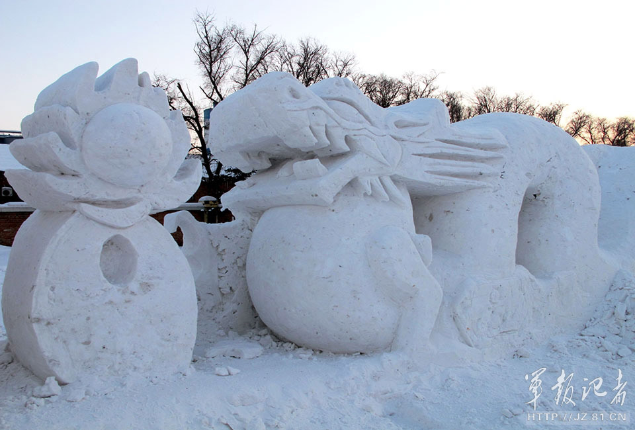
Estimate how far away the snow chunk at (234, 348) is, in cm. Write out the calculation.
Edge pixels: (205, 350), (263, 352)
Actual size ≈ 28.1 cm
Apparent size = √((263 − 205)² + (352 − 350)²) = 58 px
Focal length ≈ 540 px
Depth = focal length × actual size / apparent size = 540 × 28.1 / 58 = 261.6 cm
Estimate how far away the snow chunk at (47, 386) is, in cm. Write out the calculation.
Edge pixels: (32, 390), (61, 390)
Actual size ≈ 10.3 cm
Apparent size = 61 − 32 = 29 px
Depth = focal length × actual size / apparent size = 540 × 10.3 / 29 = 191.8 cm
